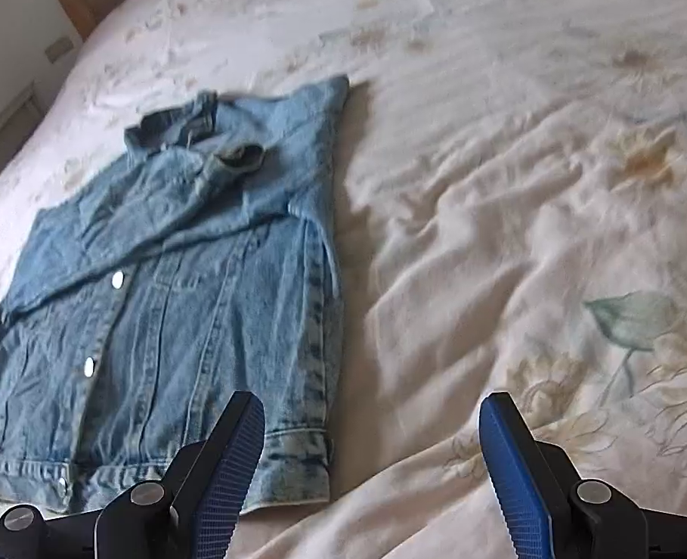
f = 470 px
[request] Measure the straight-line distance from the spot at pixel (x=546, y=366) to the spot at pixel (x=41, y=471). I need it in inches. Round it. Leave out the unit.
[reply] 15
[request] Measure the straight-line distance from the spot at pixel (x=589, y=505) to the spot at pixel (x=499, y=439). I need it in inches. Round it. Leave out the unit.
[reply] 1
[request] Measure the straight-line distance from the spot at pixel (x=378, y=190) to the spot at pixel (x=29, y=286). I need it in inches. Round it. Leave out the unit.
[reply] 18
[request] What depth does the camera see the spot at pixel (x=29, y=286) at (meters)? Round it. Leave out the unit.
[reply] 0.49
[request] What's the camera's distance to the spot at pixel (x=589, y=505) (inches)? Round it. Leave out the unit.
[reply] 3
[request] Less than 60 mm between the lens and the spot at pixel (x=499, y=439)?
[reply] No
